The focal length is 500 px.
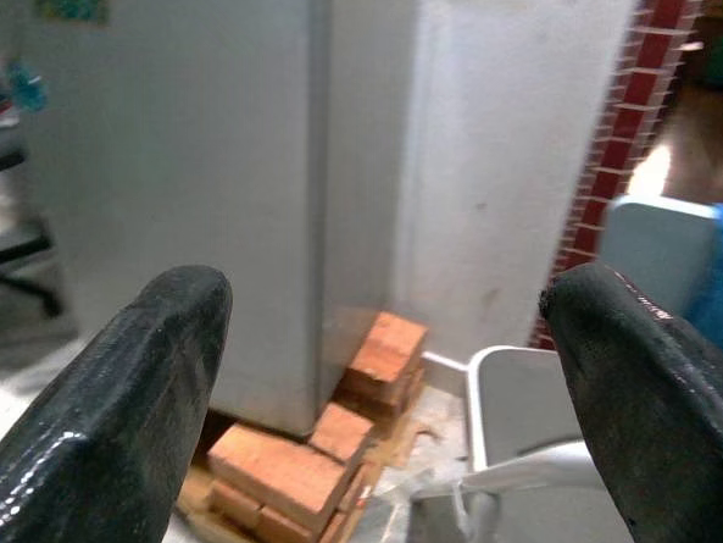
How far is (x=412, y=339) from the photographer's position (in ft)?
3.273

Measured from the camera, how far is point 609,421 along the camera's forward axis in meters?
0.079

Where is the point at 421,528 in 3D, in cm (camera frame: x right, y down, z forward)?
(10.6, 45.9, 87.5)

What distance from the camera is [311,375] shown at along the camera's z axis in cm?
72.9

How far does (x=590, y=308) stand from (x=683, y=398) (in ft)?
0.081

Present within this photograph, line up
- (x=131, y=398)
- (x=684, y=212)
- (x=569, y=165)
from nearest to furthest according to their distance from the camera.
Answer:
(x=131, y=398)
(x=684, y=212)
(x=569, y=165)

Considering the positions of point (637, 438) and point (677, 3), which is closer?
point (637, 438)

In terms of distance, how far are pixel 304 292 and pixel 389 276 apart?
17.91 inches

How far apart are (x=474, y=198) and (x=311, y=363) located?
1.437ft

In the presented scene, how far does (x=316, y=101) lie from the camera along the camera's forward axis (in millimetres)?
515

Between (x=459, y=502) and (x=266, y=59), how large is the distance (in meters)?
0.457

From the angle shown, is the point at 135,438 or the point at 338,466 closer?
the point at 135,438

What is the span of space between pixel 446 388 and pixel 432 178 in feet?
1.617

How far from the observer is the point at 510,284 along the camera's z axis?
96.0 centimetres

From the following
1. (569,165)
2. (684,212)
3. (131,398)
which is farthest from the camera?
(569,165)

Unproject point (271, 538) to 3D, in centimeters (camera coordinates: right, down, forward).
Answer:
(-14.7, 43.2, 78.9)

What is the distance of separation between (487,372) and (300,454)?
33.6cm

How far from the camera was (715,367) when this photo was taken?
0.065m

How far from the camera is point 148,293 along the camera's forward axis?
7.8 centimetres

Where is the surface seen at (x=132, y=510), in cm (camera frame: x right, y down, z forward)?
(-3.0, 3.1, 6.2)

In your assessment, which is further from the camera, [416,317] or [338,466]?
[416,317]

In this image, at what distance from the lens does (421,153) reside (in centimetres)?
91.7

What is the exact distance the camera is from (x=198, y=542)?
84.8 centimetres
